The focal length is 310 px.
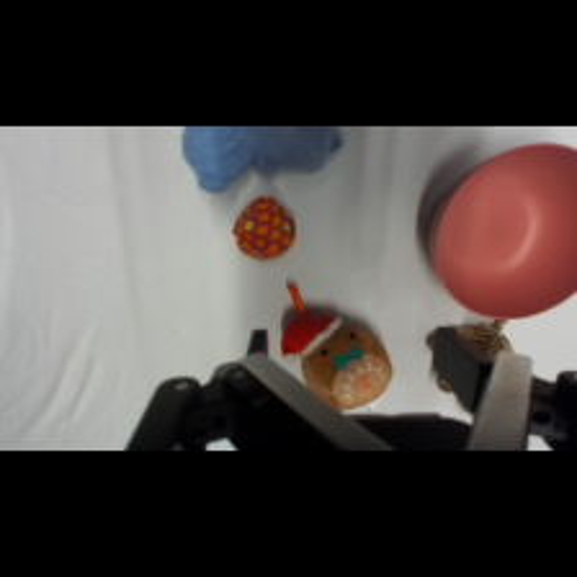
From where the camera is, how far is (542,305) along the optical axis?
1.102 feet

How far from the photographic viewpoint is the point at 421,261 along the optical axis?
1.245ft

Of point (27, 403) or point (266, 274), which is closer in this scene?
point (266, 274)

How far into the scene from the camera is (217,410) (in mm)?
99

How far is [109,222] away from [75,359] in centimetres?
19.8

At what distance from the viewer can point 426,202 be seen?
359mm

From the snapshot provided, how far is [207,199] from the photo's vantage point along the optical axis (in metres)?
0.361

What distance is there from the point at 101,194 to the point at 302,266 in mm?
248

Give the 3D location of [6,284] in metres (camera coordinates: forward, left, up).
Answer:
(0.394, 0.358, 0.010)

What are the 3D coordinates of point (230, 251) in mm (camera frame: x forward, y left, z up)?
(378, 72, 50)

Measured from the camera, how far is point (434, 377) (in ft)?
1.398

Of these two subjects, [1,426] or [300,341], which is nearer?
[300,341]

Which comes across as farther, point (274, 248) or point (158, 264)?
point (158, 264)

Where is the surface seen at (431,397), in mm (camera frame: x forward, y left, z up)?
(436, -198, -148)

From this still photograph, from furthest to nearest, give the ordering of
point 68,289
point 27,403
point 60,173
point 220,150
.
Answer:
point 27,403, point 68,289, point 60,173, point 220,150

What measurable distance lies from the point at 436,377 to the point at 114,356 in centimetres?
43.9

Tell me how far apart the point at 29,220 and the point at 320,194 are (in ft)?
1.134

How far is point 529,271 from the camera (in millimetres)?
356

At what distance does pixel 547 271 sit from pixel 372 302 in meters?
0.191

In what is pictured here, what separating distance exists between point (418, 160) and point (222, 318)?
298mm

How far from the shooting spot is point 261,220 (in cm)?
31.9

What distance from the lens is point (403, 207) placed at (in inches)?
14.22

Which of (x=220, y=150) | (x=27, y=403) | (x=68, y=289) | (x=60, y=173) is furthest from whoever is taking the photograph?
(x=27, y=403)
